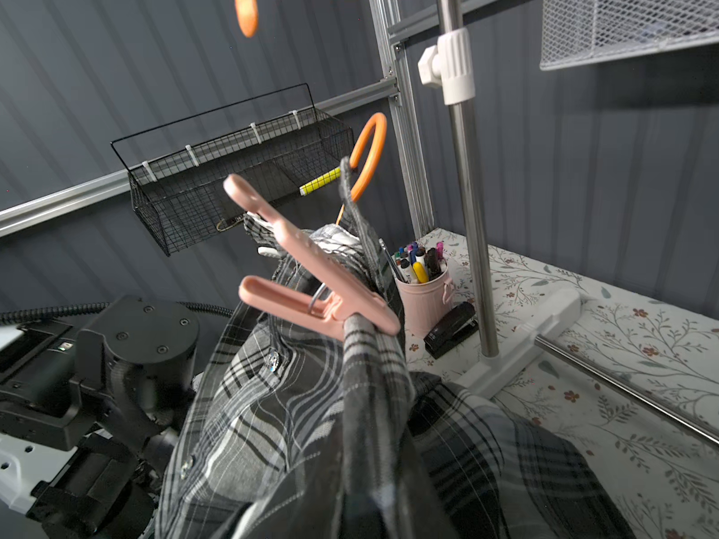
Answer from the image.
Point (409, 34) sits 635 mm from the camera.
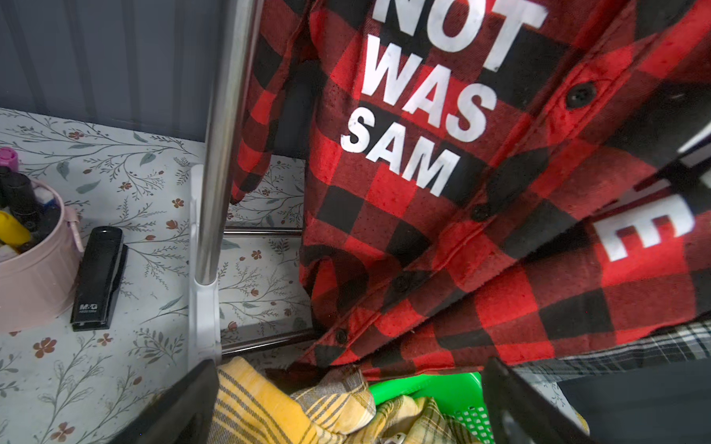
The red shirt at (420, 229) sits 253 mm from the camera.
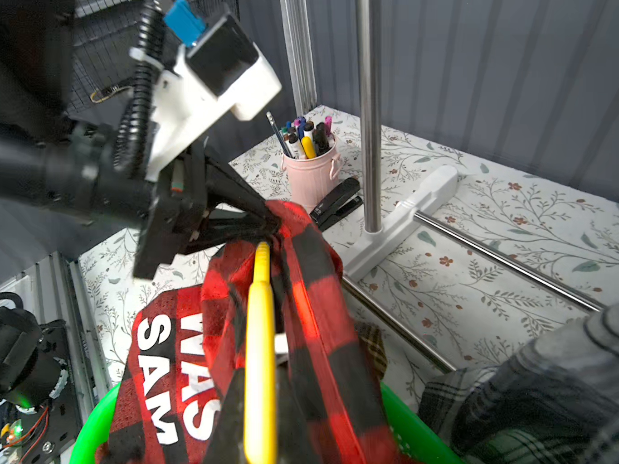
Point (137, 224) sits 171 mm from the camera.
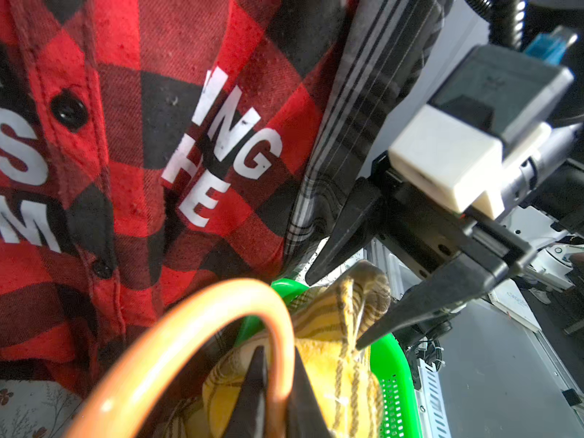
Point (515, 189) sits 173 mm from the camera.
